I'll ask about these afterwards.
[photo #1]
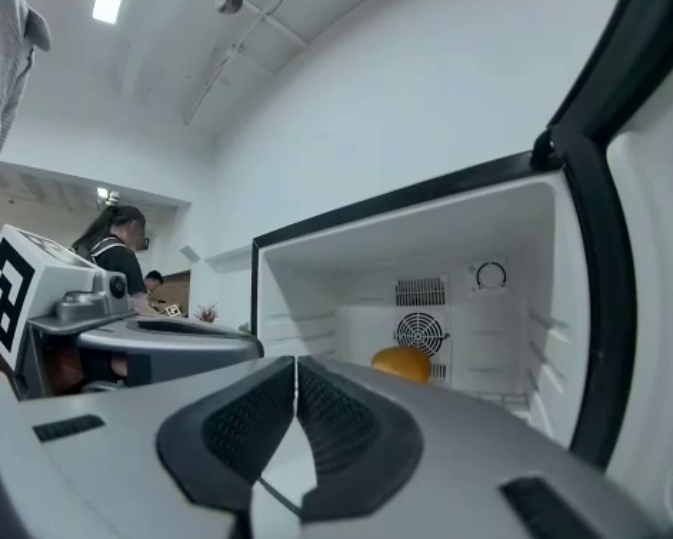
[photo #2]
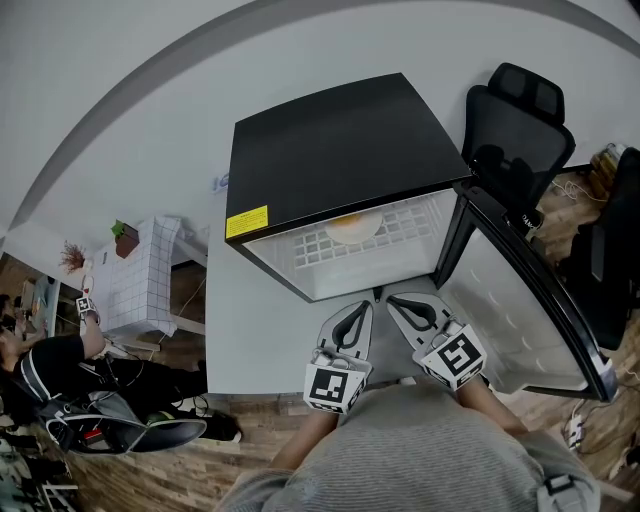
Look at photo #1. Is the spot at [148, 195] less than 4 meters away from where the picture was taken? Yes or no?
Yes.
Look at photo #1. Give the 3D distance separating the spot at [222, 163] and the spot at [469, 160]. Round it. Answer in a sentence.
distance from the spot at [222, 163] to the spot at [469, 160] is roughly 2.3 meters
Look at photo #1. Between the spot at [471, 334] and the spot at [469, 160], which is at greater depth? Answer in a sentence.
Between the spot at [471, 334] and the spot at [469, 160], the more distant from the lens is the spot at [469, 160].
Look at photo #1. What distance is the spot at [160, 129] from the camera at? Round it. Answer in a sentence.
The distance between the lens and the spot at [160, 129] is 1.7 meters.
